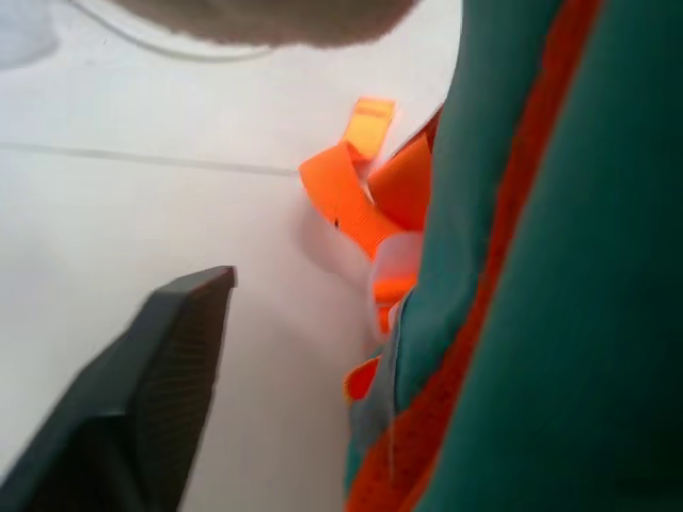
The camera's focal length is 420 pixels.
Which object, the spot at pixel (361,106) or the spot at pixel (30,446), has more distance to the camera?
spot at pixel (361,106)
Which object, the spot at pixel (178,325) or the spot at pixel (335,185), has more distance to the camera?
spot at pixel (335,185)
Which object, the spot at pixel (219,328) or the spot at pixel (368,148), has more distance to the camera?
spot at pixel (368,148)
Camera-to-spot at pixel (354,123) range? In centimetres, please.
29.9
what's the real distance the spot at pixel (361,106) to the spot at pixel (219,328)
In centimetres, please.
26.5
